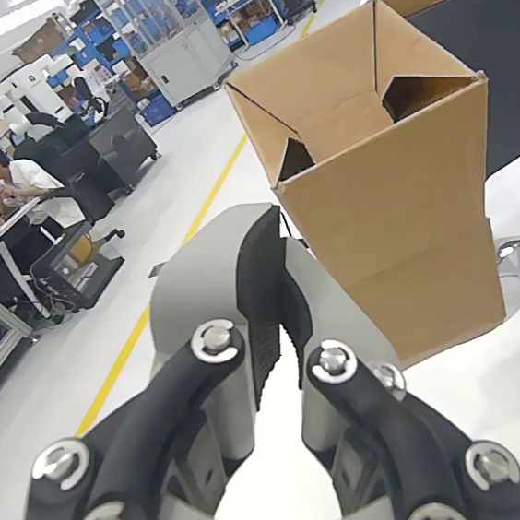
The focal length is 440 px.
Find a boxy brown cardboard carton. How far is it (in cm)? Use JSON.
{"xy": [411, 157], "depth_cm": 15.5}
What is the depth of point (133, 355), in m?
2.28
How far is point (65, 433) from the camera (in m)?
2.09
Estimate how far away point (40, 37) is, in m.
6.34
